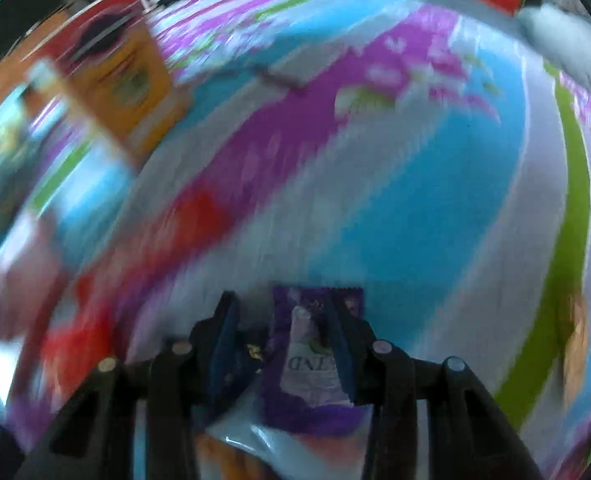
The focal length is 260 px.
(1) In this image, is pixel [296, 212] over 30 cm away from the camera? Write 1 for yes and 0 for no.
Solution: 0
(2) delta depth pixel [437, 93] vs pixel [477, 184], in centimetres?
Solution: 3.0 cm.
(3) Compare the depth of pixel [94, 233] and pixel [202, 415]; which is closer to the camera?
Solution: Pixel [202, 415].
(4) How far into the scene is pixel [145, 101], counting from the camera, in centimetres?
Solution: 11.9 cm.
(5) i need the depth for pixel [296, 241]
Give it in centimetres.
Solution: 11.2 cm.
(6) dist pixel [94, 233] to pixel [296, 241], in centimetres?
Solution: 13.2 cm.
